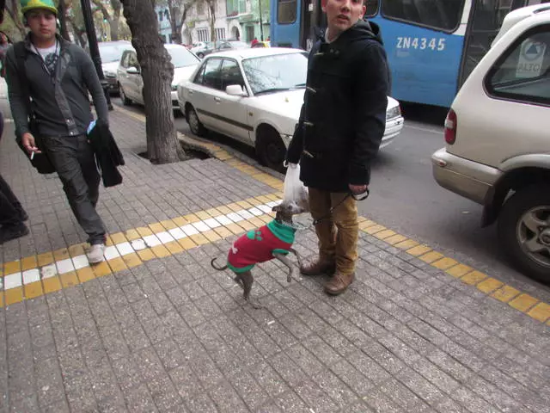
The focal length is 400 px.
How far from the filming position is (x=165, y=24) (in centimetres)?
6981

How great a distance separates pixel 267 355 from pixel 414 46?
26.4ft

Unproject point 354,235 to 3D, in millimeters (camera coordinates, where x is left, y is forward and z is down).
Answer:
(-569, 2838, 206)

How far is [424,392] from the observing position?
2.14 m

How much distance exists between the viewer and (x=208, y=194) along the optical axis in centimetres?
485

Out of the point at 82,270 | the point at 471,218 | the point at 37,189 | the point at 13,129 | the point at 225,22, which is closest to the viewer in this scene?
the point at 82,270

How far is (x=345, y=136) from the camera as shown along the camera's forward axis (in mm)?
2516

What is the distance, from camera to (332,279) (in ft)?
9.91

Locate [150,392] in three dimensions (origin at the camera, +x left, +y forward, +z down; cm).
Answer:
(68, 218, 102)

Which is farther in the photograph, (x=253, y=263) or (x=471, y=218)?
(x=471, y=218)

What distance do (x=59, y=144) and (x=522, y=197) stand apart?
374 centimetres

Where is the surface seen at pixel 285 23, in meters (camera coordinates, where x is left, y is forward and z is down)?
(-0.31, 11.46, -5.28)

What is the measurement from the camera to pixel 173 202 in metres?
4.66

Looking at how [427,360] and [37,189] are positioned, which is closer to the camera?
[427,360]

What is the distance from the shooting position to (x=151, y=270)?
3324 mm

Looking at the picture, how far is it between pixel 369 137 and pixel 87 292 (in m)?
2.38

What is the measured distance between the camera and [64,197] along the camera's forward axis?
488 cm

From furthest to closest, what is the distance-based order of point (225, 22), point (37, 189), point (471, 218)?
point (225, 22) → point (37, 189) → point (471, 218)

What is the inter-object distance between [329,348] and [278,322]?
1.34 ft

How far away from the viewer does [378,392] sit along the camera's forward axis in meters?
2.15

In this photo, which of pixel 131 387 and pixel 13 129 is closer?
pixel 131 387

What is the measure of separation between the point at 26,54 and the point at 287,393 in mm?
3024

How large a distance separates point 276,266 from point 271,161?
2.84 m
